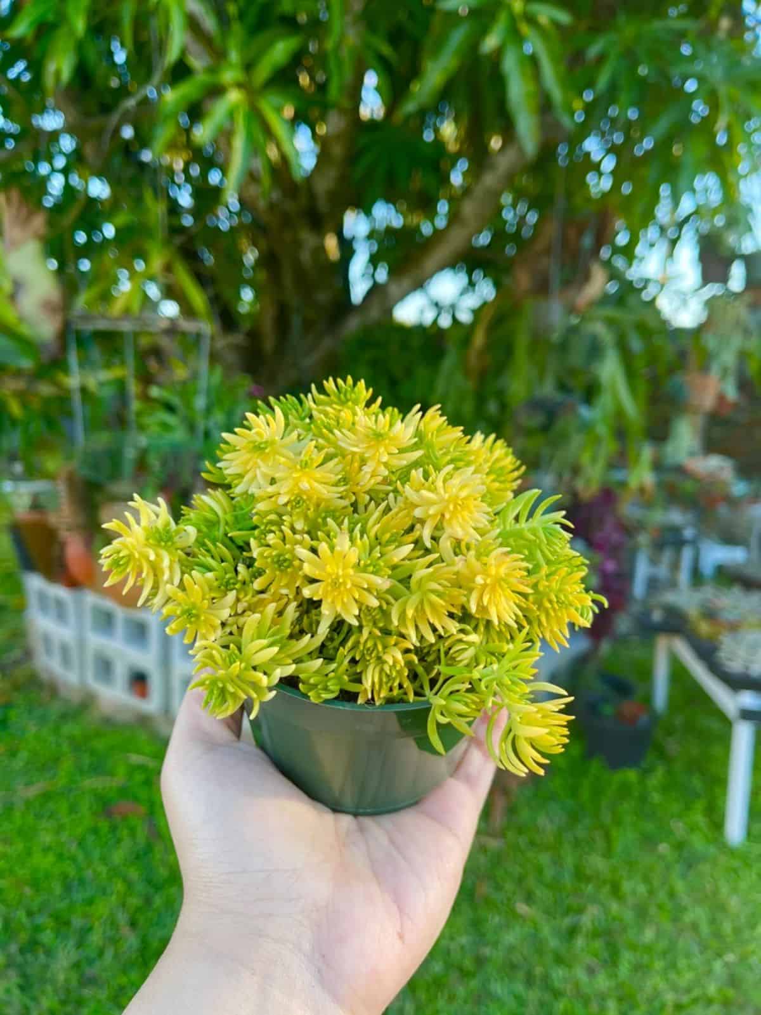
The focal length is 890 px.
Operator: Along the viewing direction, how far away is the green plant pot at column 355, row 751?
Robot: 0.406 meters
